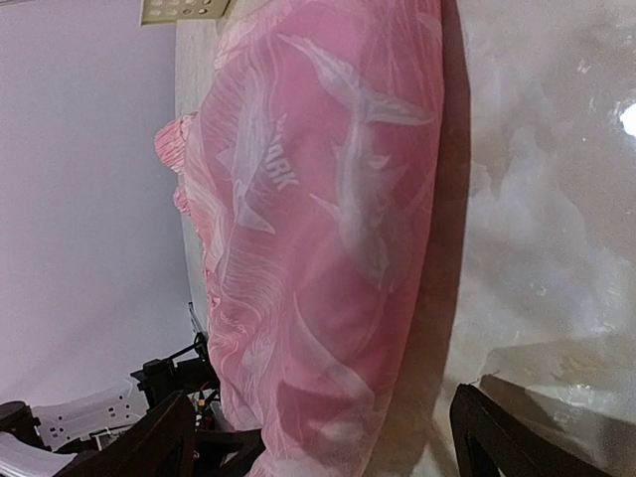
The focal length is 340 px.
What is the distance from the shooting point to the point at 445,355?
112mm

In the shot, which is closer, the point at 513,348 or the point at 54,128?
the point at 513,348

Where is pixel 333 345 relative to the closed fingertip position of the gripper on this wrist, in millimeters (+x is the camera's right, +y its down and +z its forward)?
(3, -20, 6)

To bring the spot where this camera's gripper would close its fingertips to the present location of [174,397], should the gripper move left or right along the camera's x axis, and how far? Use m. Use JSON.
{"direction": "left", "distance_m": 0.044}

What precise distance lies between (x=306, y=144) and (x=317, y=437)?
0.326ft

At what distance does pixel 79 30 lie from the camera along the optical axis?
482 millimetres

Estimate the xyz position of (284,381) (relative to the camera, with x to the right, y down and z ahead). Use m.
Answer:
(-0.012, 0.049, 0.108)

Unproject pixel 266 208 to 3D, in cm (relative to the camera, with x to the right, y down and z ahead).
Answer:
(-1.8, -1.0, 11.5)

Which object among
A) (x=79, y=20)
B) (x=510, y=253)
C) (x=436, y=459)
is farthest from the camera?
(x=79, y=20)

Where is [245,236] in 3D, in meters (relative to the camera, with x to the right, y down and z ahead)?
(-0.028, 0.000, 0.126)

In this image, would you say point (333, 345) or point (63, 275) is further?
point (63, 275)

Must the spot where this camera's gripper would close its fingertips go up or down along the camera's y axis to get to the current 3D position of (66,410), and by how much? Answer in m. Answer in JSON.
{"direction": "down", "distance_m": 0.203}

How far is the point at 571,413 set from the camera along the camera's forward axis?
0.225ft

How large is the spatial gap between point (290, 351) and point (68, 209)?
2.226 ft

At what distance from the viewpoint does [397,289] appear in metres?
0.098

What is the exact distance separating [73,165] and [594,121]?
0.750 meters

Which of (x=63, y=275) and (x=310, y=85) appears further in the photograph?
(x=63, y=275)

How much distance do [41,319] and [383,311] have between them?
2.579 feet

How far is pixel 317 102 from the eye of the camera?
3.64 inches

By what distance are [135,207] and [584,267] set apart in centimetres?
72.7

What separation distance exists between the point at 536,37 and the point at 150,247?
73.7cm

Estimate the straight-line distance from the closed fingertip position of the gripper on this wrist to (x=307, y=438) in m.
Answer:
0.025

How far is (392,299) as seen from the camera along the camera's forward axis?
9.8cm

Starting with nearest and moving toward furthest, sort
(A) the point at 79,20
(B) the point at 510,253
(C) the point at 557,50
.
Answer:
1. (C) the point at 557,50
2. (B) the point at 510,253
3. (A) the point at 79,20

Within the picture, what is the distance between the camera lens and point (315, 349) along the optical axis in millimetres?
101

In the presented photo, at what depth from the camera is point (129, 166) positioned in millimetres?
610

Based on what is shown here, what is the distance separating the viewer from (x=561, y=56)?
0.201 ft
